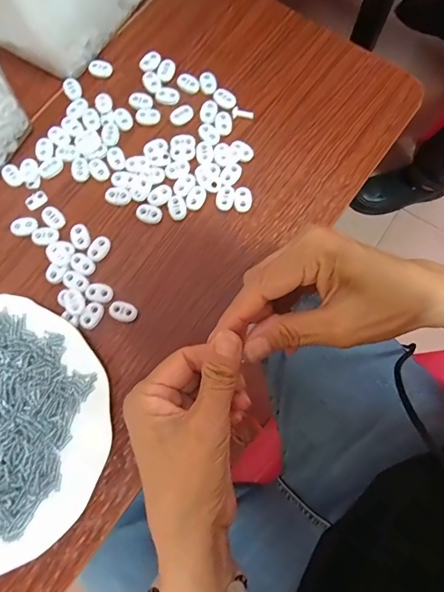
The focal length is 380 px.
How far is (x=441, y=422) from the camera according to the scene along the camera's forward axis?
1.267ft

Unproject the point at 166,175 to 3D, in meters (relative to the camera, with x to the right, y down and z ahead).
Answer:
(-0.050, -0.108, 0.340)

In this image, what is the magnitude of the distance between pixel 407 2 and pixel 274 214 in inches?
41.85

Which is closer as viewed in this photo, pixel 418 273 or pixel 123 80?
pixel 418 273

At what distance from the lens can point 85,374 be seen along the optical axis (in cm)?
28.5

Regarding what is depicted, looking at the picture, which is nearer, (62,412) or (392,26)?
(62,412)

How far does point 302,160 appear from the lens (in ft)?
1.144

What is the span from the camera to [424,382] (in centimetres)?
42.1

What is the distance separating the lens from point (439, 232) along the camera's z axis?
0.878 metres

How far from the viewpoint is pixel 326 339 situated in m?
0.216

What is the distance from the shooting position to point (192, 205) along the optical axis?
332 mm

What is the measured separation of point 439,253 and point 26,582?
0.959m

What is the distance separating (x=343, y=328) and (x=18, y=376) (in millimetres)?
234

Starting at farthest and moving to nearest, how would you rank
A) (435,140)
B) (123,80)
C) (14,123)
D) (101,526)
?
(435,140), (123,80), (14,123), (101,526)

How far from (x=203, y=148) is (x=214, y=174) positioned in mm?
30

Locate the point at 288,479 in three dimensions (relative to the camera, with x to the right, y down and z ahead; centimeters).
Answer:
(7.4, 20.1, 41.7)

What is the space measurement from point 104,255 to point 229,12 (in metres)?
0.278

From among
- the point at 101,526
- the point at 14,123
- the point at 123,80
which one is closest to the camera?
the point at 101,526

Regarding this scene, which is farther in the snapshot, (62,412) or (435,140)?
(435,140)

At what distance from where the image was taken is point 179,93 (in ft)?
1.179

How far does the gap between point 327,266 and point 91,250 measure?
206mm

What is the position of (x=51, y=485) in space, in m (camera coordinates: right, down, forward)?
(-0.122, 0.135, 0.270)

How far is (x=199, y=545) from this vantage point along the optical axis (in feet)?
0.626
